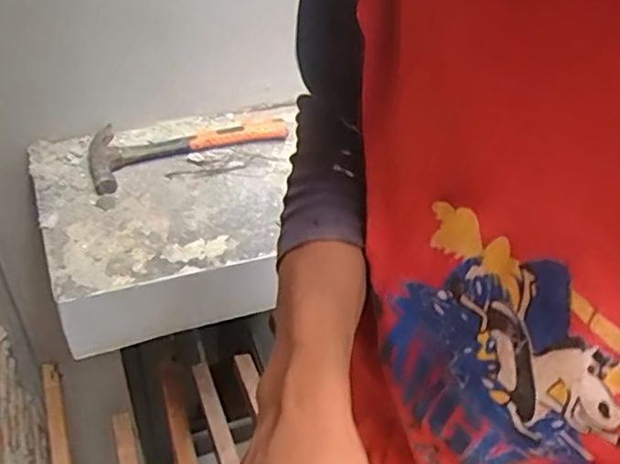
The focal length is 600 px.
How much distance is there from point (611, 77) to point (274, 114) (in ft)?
2.834

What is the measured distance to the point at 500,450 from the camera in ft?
0.916

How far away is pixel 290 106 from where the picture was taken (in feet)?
3.391

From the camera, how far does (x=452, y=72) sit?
242mm

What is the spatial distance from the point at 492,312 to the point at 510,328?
0.011 m

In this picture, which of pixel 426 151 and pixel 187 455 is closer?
pixel 426 151

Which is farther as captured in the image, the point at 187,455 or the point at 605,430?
the point at 187,455

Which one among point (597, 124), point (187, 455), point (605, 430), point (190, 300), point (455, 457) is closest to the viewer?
point (597, 124)

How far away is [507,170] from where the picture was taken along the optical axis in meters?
0.227

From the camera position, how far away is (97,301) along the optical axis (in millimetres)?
775

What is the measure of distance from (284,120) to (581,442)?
0.824m

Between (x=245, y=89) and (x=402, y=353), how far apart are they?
0.787 metres

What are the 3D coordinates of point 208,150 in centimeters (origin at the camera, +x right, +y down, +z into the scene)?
(-16.2, -13.0, 95.6)

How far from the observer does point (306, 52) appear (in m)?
0.339

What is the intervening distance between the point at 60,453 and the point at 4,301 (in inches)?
12.99

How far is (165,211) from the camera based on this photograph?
2.847 feet

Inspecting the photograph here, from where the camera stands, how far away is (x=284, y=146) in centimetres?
98.8

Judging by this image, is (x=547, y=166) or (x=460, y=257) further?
(x=460, y=257)

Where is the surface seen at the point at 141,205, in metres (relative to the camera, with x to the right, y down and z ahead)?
(-0.244, -0.039, 0.871)

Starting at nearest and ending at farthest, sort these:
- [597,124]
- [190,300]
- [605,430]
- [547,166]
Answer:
[597,124] < [547,166] < [605,430] < [190,300]

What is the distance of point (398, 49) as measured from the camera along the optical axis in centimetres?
27.0

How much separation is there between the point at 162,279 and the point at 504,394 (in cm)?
60.1

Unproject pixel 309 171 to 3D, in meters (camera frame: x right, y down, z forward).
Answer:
(0.000, -0.036, 0.361)
